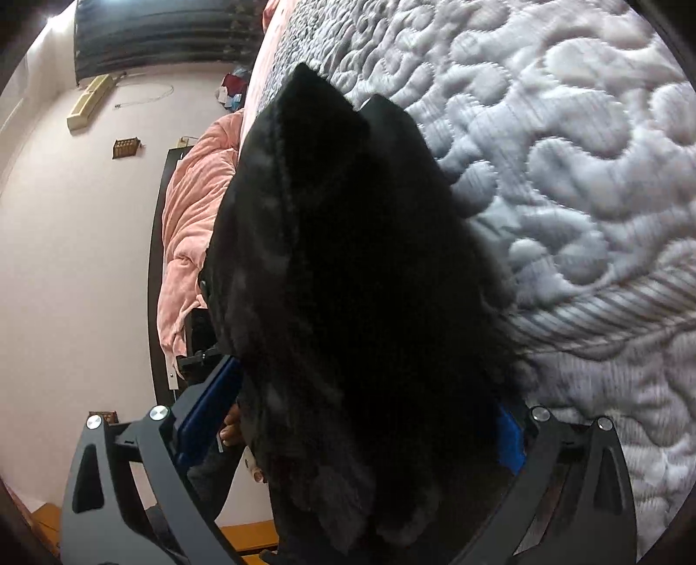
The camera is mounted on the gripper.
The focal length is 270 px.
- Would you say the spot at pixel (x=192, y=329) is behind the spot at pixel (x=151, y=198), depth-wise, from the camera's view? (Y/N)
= N
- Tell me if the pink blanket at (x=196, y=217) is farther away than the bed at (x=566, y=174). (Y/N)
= Y
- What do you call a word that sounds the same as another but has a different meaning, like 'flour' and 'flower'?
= It's called a homophone.
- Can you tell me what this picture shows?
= My gripper is around a dark, soft-looking piece of fabric above a bed, in a room with pale walls and a person's hand partly visible.
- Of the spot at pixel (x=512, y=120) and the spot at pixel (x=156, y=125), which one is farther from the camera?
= spot at pixel (x=156, y=125)
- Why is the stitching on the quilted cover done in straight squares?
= It isn't in straight squares; the stitching makes curling, swirly shapes.
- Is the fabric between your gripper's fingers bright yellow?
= No, it's black or very dark.
